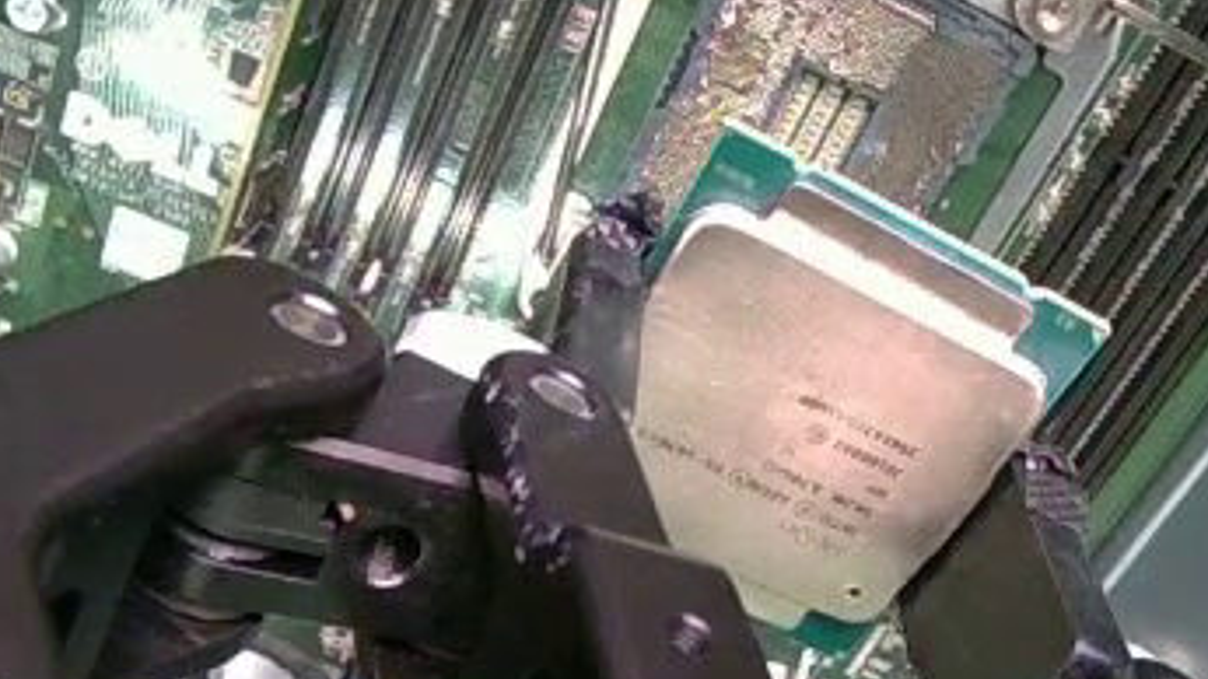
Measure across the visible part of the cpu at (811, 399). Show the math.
Real size ≈ 4.2 cm
Edges: (646, 302), (978, 497)
Size in the image = sqrt((978 - 646)^2 + (497 - 302)^2) = 385 px
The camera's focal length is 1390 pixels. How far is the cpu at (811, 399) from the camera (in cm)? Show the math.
Depth = focal length * real size / size in the image = 1390 * 4.2 / 385 = 15.2 cm
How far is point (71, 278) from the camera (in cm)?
24.3
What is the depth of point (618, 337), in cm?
13.1
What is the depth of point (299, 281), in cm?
10.9
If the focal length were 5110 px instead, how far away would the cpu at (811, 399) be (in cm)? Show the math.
Depth = focal length * real size / size in the image = 5110 * 4.2 / 385 = 55.7 cm
